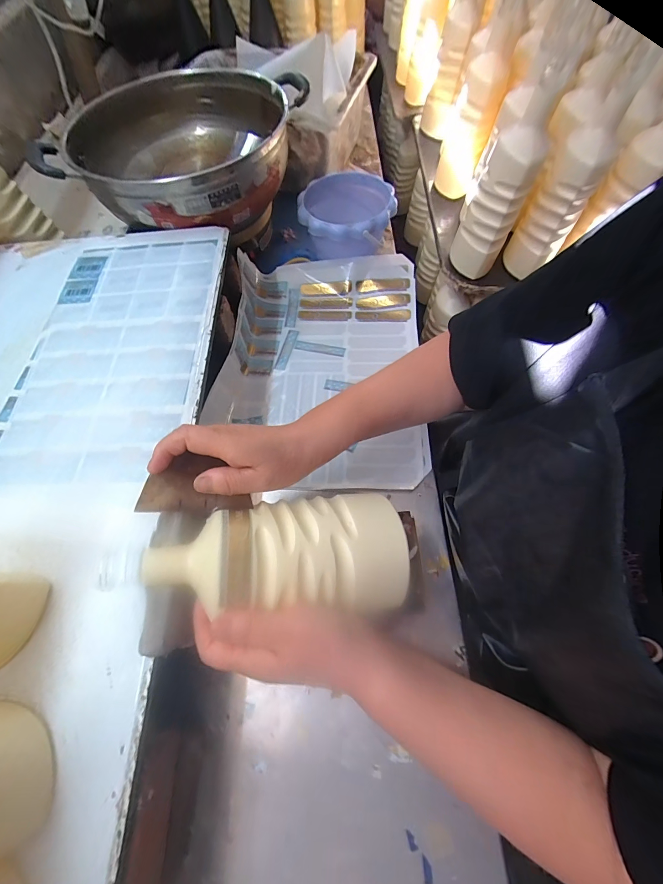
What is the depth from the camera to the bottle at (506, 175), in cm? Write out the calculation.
Edge pixels: (565, 42), (463, 276)
True size parallel to the image plane ≈ 36.9 cm
Size in pixels = √((565 − 463)² + (276 − 42)²) = 255 px
Focal length ≈ 330 px
Distance = focal length × true size / size in pixels = 330 × 36.9 / 255 = 47.8 cm
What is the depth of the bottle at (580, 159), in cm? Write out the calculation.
Edge pixels: (635, 67), (513, 276)
True size parallel to the image plane ≈ 35.1 cm
Size in pixels = √((635 − 513)² + (276 − 67)²) = 242 px
Distance = focal length × true size / size in pixels = 330 × 35.1 / 242 = 47.9 cm
